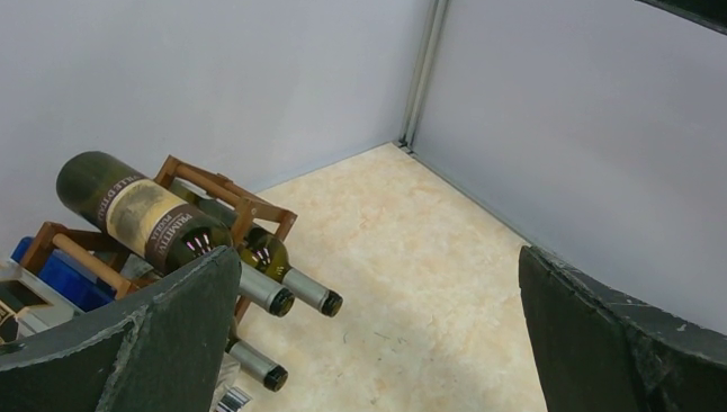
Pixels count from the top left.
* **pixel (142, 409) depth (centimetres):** 9.0
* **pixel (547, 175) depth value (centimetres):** 92.9
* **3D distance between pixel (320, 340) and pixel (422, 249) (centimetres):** 26.4
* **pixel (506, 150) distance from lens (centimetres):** 97.9
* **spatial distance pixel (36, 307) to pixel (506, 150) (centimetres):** 82.9
